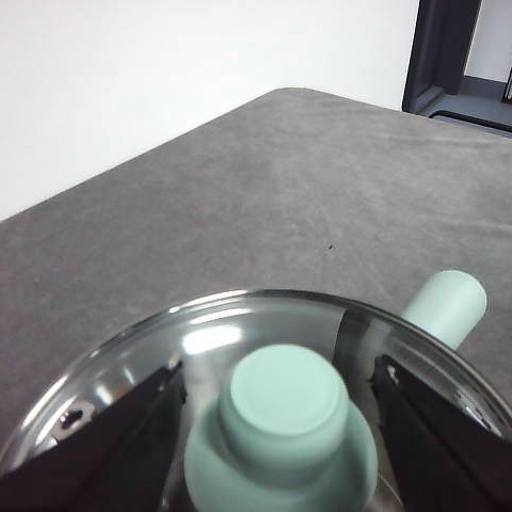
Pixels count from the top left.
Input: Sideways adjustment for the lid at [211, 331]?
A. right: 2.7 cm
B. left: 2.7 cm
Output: B
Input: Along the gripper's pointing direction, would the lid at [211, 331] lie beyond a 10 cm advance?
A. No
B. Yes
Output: A
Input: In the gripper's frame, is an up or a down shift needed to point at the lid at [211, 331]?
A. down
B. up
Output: A
